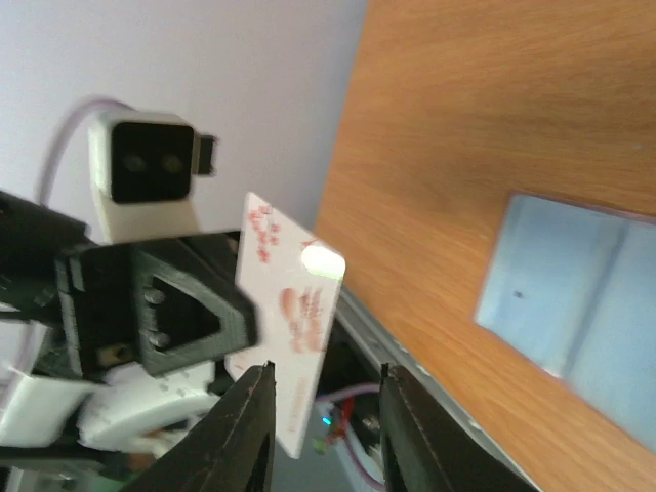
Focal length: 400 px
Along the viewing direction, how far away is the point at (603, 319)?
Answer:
20 centimetres
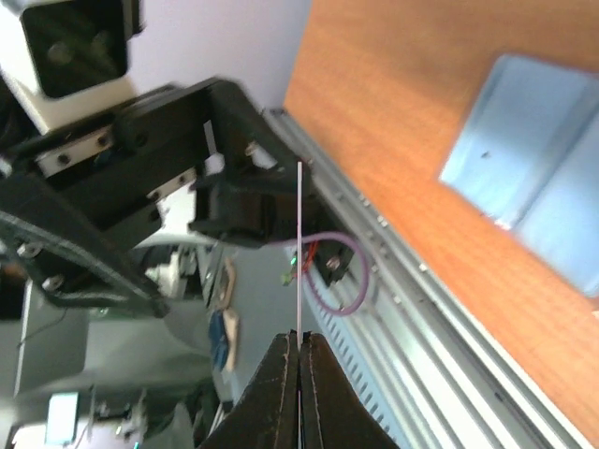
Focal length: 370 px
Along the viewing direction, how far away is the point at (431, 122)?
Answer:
31 centimetres
